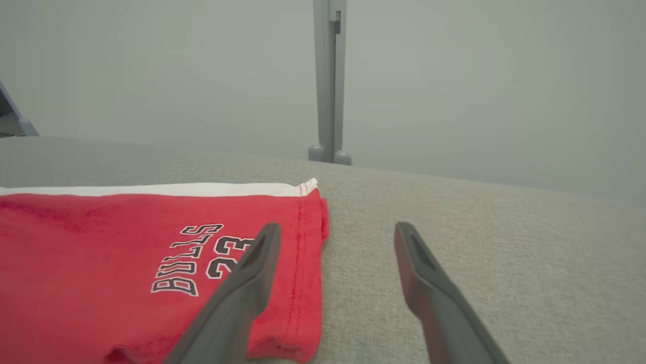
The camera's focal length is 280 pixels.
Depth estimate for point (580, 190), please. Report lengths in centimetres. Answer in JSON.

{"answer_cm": 54}

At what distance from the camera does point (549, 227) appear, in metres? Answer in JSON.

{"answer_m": 0.24}

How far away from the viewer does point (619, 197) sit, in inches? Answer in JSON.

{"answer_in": 21}

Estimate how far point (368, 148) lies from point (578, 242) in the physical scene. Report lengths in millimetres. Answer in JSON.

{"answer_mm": 441}

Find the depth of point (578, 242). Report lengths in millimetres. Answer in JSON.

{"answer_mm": 224}

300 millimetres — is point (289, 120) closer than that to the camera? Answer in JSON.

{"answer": false}

